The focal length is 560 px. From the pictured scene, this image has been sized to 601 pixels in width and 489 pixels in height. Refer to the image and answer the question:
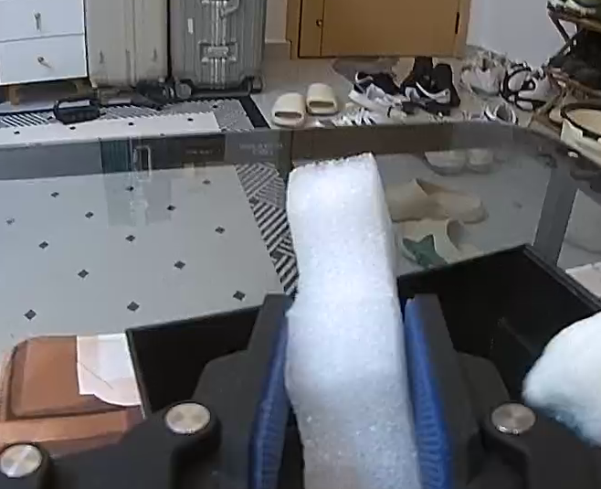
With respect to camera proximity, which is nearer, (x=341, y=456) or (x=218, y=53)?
(x=341, y=456)

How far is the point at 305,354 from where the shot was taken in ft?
0.353

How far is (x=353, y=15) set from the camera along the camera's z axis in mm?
2462

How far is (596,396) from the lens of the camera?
0.135 metres

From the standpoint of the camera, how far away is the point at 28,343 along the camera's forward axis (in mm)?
275

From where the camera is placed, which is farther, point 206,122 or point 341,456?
point 206,122

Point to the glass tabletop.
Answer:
(9, 254)

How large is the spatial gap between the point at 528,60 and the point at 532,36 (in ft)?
0.377

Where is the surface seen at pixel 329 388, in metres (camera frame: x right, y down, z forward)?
(0.005, 0.028, 0.105)

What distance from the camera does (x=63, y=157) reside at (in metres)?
0.492

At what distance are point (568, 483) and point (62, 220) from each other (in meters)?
0.396

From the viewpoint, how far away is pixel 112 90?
1906 millimetres

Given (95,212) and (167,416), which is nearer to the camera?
(167,416)

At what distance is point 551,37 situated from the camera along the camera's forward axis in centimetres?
207.1

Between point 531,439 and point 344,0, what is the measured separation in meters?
2.608

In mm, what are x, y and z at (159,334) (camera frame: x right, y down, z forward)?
(-48, 32, 187)

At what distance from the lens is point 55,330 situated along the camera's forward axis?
0.959ft

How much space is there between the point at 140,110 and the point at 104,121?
0.142 m
